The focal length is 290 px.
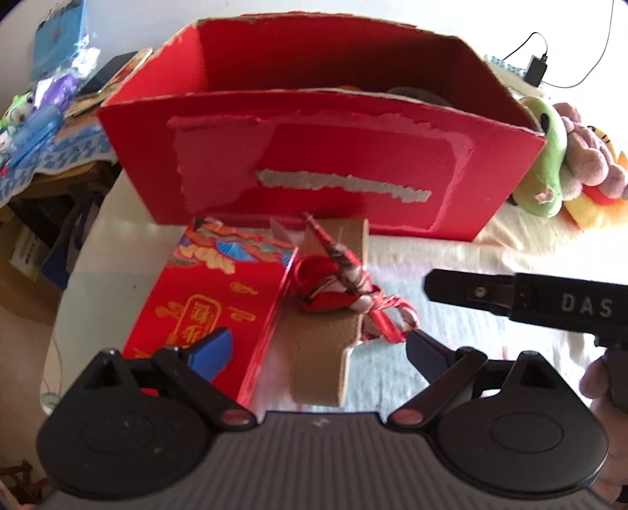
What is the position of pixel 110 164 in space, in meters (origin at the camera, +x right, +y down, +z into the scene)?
(-0.314, -0.141, 0.329)

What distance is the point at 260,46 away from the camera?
9.93 inches

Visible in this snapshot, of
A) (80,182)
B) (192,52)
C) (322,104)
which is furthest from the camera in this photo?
(80,182)

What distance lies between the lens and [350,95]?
0.13 metres

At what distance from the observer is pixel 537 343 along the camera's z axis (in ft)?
0.65

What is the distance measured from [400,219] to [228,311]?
14.6 cm

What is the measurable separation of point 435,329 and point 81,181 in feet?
1.58

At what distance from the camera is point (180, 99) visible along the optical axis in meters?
0.13

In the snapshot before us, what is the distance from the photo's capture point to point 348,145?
162 mm

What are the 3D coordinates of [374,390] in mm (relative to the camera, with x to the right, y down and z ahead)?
(35, 88, 183)

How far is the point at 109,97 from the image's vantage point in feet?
0.43

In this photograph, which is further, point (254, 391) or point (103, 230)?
point (103, 230)

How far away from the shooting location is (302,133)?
6.07 inches

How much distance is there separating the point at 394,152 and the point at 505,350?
17.8 centimetres

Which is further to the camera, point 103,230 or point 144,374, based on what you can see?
point 103,230

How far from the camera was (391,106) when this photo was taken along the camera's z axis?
136 mm

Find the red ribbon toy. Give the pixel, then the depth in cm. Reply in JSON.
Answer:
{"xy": [341, 290], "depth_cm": 17.4}

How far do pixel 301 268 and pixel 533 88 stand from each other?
65.2 cm
